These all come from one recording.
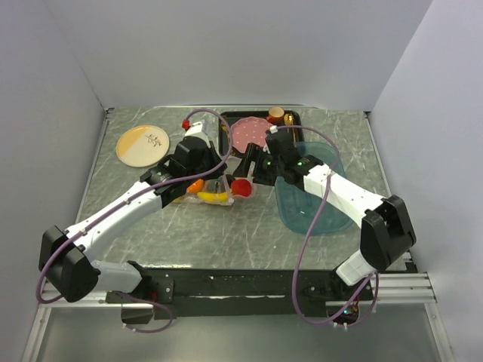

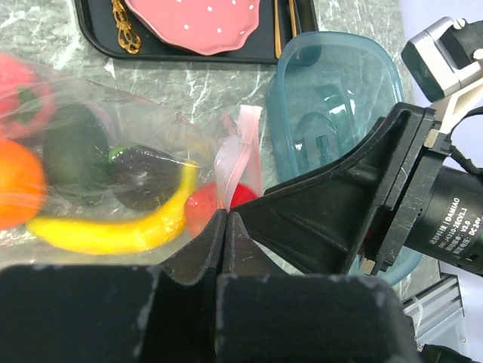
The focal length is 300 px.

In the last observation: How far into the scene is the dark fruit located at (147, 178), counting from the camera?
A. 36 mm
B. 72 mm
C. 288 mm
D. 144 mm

C

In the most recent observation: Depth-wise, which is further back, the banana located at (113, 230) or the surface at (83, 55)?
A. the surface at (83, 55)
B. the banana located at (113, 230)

A

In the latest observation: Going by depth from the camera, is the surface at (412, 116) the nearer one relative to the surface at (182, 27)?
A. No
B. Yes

B

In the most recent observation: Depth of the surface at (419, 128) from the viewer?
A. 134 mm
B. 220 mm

A

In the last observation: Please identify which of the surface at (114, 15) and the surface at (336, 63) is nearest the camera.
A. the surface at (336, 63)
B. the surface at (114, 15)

B

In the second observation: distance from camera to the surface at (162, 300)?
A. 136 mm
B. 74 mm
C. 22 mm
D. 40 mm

D

